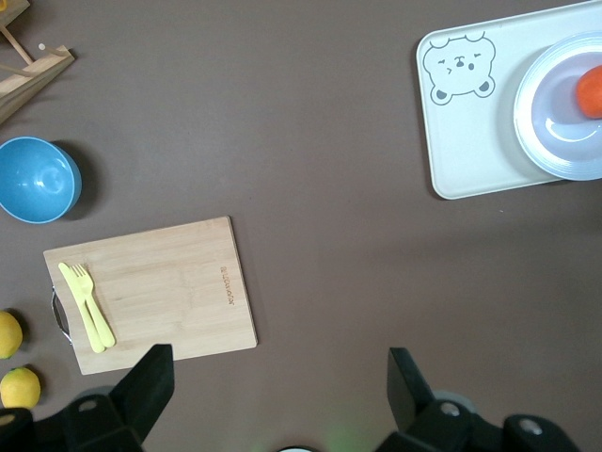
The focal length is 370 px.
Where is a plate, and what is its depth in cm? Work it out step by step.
Pixel: (559, 137)
Edge pixels: (557, 43), (557, 176)
Size in the image = 176 - 43 = 133 px
Physical size ≈ 20.7 cm
Distance = focal length * physical size / size in the image = 370 * 20.7 / 133 = 57.6 cm
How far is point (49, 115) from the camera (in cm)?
59.9
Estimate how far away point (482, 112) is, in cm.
59.1
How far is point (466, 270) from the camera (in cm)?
63.5
